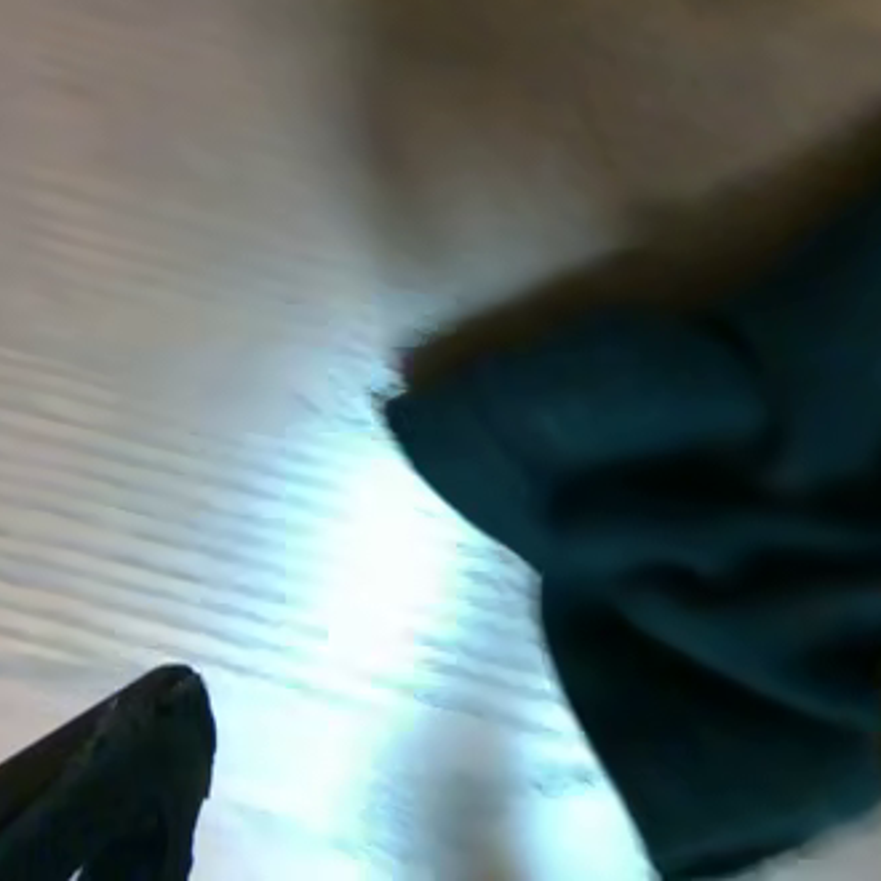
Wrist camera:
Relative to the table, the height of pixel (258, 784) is 0.0 cm.
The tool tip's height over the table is 10.8 cm.
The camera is 19.1 cm above the table.
